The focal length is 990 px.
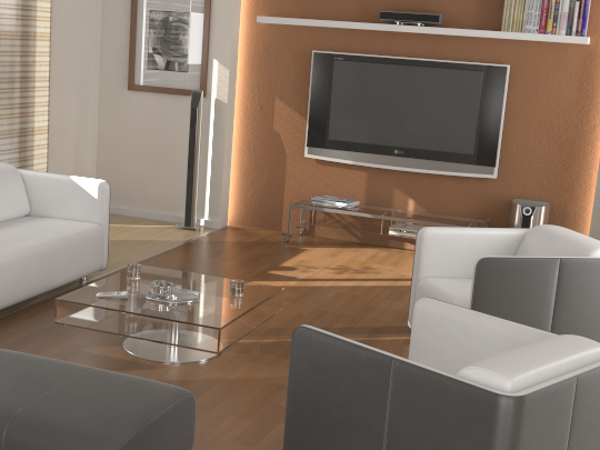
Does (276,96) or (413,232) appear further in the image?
(276,96)

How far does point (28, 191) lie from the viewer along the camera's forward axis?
6.54m

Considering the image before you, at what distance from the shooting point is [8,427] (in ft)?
10.8

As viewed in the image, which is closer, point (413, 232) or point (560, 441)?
point (560, 441)

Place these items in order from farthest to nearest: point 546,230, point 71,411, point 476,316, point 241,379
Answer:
point 546,230
point 241,379
point 476,316
point 71,411

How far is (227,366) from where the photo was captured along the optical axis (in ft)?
16.4

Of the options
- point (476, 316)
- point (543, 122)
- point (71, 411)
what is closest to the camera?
point (71, 411)

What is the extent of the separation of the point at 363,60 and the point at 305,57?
0.54m

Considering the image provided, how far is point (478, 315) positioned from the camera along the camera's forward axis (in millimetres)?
3841

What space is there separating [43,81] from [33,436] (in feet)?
16.4

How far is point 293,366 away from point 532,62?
15.9ft

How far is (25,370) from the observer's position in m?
3.70

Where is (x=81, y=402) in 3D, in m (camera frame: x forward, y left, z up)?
(3.44, 0.77, -0.63)

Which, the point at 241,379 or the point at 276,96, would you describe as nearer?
the point at 241,379

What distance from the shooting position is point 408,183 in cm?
813

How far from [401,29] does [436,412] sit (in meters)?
5.12

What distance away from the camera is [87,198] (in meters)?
6.40

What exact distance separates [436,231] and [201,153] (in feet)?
10.9

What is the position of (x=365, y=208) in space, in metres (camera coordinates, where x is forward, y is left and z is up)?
(8.00, -0.52, 0.13)

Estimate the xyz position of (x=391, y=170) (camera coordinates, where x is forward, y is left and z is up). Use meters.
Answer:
(8.16, -0.75, 0.45)

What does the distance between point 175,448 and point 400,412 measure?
91 centimetres

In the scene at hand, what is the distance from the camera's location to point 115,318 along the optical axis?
5.03 meters

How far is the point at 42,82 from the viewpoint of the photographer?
7752mm
